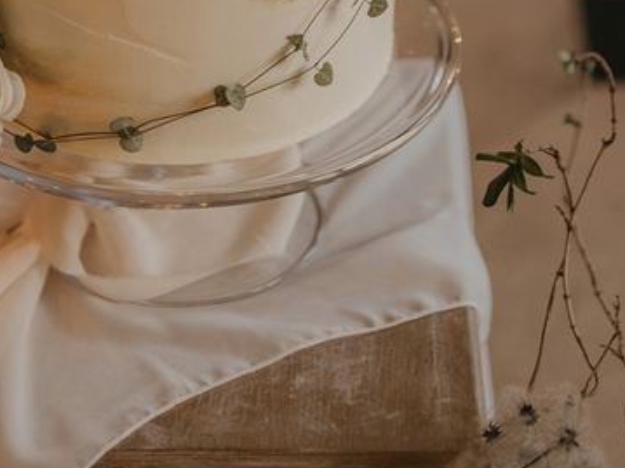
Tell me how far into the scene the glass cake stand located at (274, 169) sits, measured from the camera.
about 1.54 m
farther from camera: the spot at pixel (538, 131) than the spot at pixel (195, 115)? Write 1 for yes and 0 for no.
1
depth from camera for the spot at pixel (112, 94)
about 1.52 m
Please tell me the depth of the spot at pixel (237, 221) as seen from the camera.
about 1.63 m
